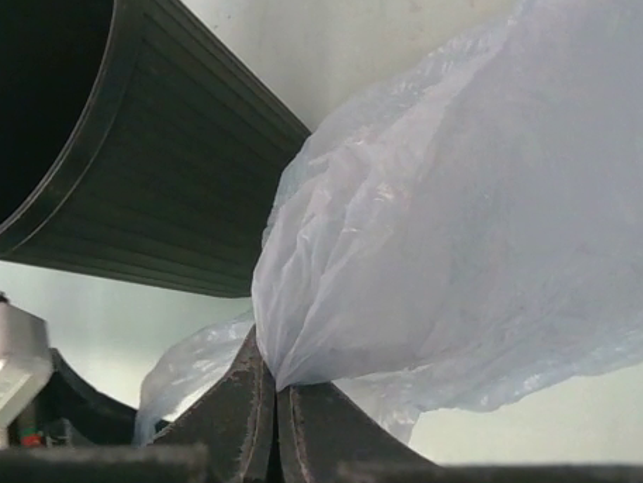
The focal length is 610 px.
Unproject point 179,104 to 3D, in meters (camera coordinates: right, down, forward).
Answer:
(-0.083, -0.079, 0.351)

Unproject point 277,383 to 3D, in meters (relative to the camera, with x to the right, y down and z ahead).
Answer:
(-0.008, 0.024, 0.103)

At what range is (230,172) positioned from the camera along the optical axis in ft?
1.333

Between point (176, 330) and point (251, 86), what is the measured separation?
0.878 feet

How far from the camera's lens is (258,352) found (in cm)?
11.7

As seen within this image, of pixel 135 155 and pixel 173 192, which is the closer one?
pixel 135 155

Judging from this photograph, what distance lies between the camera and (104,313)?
0.644m

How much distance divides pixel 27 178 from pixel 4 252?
0.545 feet

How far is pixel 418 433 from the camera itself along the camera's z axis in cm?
44.9

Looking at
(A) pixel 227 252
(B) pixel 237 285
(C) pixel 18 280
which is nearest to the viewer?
(A) pixel 227 252

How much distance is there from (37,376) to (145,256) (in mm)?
148

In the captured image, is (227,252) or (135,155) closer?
(135,155)

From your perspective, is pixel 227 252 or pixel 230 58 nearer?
pixel 230 58

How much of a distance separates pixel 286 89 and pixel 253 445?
0.549 metres

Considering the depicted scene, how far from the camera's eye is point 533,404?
1.363ft

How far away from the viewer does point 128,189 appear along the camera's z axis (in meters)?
0.343

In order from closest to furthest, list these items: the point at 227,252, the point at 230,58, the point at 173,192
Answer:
1. the point at 173,192
2. the point at 230,58
3. the point at 227,252

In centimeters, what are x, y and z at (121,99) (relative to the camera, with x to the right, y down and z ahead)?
(-10.3, -7.3, 31.0)

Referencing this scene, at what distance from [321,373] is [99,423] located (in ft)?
0.862

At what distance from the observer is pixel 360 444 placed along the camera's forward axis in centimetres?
7.8

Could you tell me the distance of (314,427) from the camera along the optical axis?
3.28 inches

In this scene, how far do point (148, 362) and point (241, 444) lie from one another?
1.814 feet

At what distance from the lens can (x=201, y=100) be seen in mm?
368
